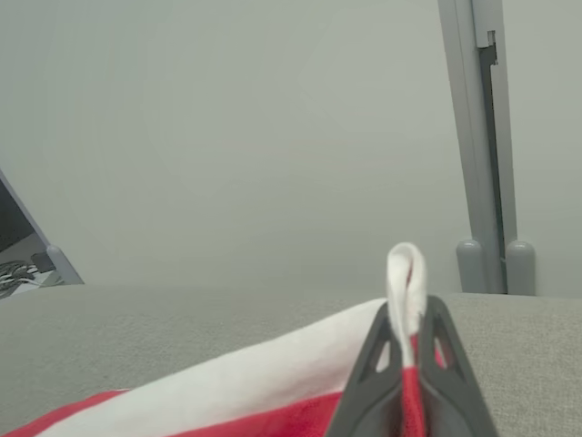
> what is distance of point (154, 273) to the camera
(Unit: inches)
Roughly 41.7 inches.
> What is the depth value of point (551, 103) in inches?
The depth is 18.5 inches.
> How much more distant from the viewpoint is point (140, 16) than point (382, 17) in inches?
Estimated 7.5 inches.
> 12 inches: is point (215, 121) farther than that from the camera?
Yes
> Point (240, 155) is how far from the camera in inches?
Point (240, 155) sits about 30.0 inches away.
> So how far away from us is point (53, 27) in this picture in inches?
32.7 inches, roughly.
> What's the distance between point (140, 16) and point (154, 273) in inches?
20.7 inches or so.
